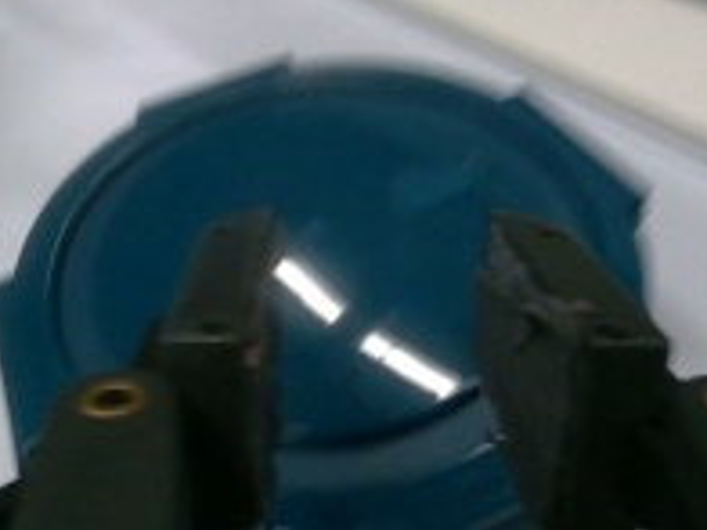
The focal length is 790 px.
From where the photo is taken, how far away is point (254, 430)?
0.255ft

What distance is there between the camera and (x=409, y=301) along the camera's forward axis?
0.171 m

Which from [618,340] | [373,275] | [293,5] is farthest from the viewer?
[293,5]

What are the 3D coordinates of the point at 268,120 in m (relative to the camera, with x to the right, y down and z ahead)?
(-0.024, -0.040, 0.215)

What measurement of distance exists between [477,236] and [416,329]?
3.1 centimetres

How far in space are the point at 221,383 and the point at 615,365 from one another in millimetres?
37

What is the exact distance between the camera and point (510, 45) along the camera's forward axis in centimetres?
33.4

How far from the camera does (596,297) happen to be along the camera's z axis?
82 mm

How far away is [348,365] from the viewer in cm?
16.1

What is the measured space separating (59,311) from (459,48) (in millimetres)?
240

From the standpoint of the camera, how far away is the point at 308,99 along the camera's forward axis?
0.220m

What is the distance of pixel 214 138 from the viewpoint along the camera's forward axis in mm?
211

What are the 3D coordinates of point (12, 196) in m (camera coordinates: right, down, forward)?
(-0.137, -0.028, 0.306)

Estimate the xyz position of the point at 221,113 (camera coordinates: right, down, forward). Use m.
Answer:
(-0.037, -0.043, 0.219)

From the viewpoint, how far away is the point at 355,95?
0.220 meters

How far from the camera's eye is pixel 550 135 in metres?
0.206

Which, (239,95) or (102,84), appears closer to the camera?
(239,95)

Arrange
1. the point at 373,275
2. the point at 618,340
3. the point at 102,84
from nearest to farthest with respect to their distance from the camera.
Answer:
the point at 618,340
the point at 373,275
the point at 102,84

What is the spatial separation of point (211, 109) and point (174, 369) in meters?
0.157

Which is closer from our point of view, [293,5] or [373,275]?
[373,275]

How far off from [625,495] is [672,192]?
231mm

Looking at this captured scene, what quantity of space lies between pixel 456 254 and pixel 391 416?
44 mm

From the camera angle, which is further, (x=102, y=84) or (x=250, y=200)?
(x=102, y=84)
